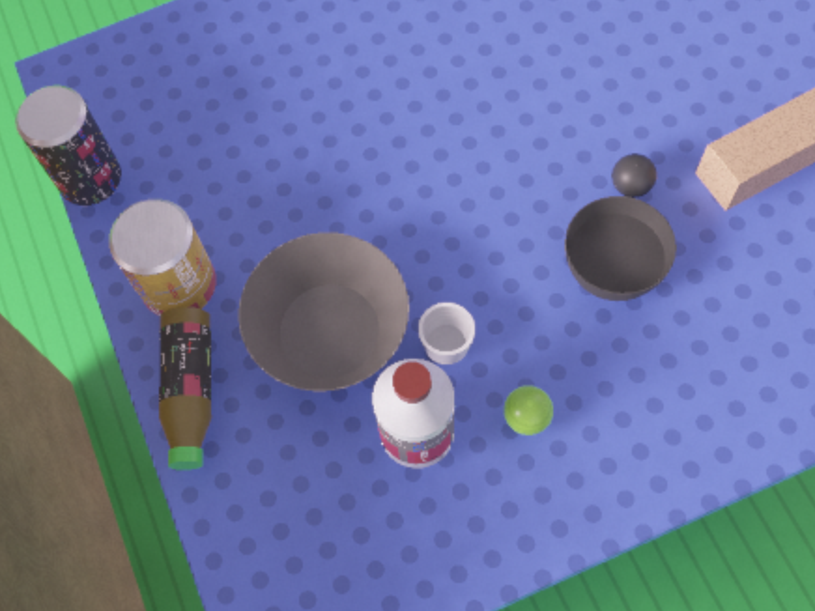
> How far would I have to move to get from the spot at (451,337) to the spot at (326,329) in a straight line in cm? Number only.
11.6
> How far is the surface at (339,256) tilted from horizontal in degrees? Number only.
61
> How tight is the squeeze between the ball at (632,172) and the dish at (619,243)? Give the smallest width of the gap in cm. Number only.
1.0
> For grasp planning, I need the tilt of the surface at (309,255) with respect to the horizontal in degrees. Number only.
61
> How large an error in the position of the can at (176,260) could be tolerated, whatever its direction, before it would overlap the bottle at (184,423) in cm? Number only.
0.7
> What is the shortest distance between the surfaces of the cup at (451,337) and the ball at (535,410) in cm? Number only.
5.4
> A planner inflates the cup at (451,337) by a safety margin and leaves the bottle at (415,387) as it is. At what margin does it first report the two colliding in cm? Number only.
3.0
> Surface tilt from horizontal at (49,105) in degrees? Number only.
0
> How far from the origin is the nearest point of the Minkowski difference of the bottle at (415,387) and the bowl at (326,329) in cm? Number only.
1.7
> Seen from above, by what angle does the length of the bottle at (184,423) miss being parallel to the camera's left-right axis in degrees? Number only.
85
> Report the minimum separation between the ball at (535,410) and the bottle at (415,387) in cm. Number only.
4.4
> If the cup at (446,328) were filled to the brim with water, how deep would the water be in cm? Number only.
3.5
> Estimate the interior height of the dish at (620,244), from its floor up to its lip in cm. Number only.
2.5
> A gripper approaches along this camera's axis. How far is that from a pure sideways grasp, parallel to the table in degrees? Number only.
67
